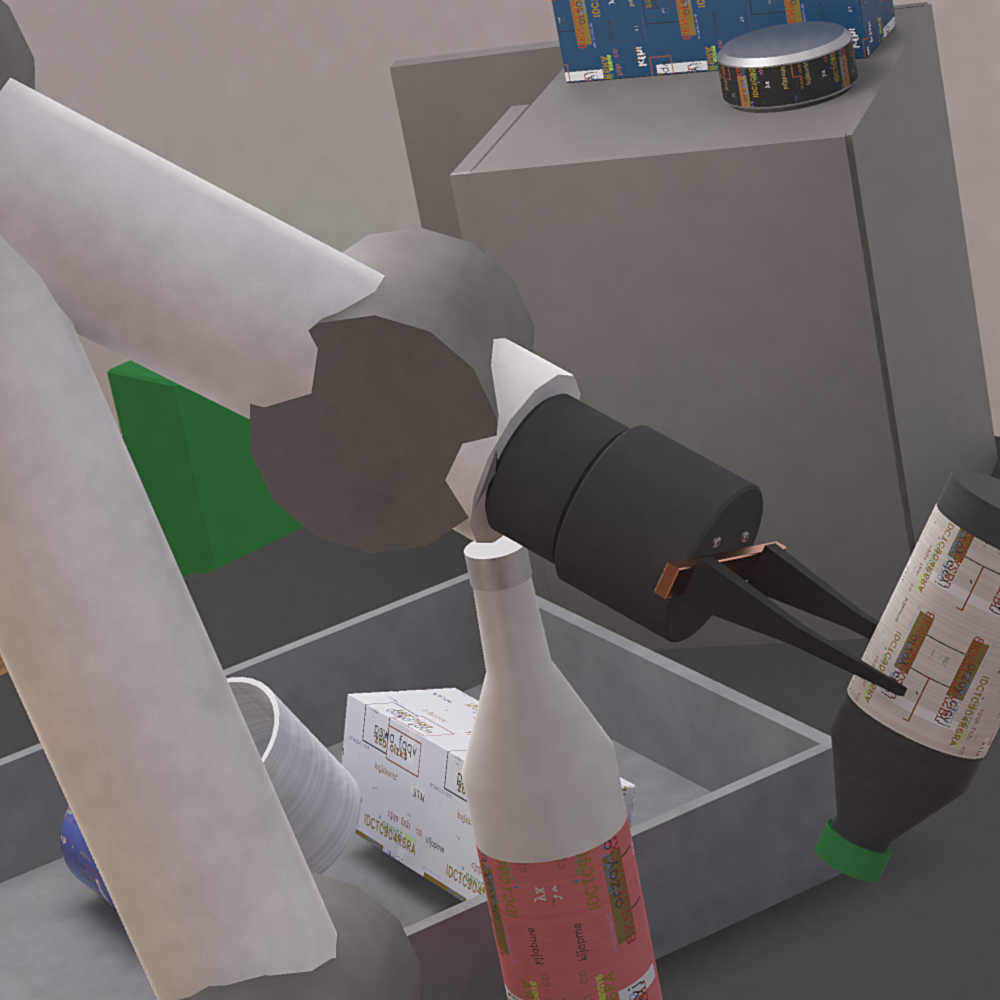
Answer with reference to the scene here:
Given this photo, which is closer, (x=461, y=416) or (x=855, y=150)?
(x=461, y=416)

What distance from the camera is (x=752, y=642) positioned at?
234.1 centimetres

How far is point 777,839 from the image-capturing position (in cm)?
200.3

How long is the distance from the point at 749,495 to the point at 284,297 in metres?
0.214

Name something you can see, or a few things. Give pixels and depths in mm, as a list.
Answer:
- bottle (548, 810): 1765 mm

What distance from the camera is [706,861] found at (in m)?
1.981

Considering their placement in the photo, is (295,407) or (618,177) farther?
(618,177)

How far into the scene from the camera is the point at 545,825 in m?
1.768

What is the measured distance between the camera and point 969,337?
2492 mm

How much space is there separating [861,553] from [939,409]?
0.140 metres

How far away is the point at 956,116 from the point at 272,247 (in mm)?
2869

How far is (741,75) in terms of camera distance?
2.266 m

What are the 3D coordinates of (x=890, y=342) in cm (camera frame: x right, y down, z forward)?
(24.0, -9.7, 225.7)

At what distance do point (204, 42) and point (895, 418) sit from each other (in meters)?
2.806

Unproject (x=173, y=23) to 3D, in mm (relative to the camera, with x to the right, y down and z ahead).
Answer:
(-439, -641, 4947)

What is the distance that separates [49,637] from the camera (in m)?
1.535

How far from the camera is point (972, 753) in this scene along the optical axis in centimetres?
151.4

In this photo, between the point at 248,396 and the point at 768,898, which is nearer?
the point at 248,396
